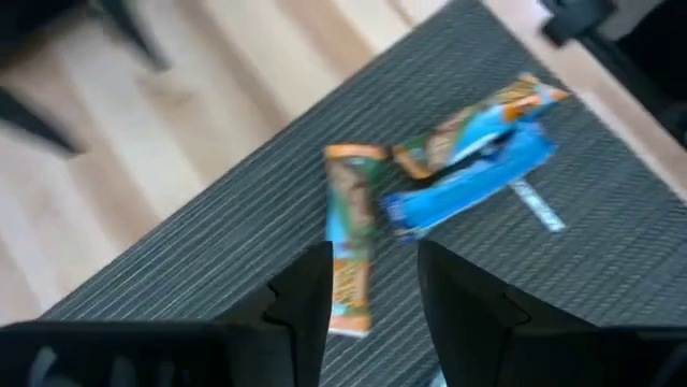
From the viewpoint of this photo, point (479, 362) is 2.6 in away.
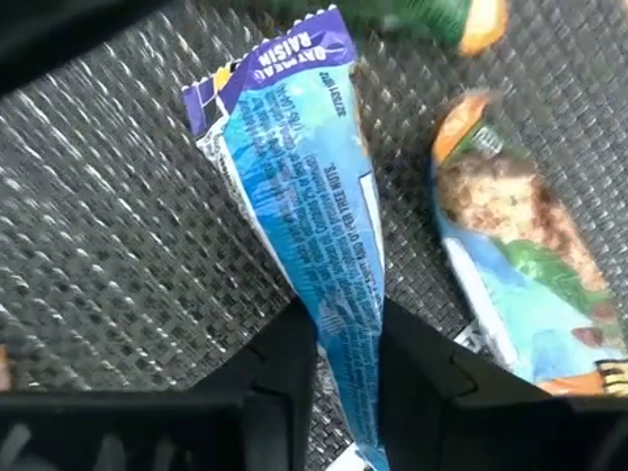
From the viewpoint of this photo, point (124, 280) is 3.8 in away.
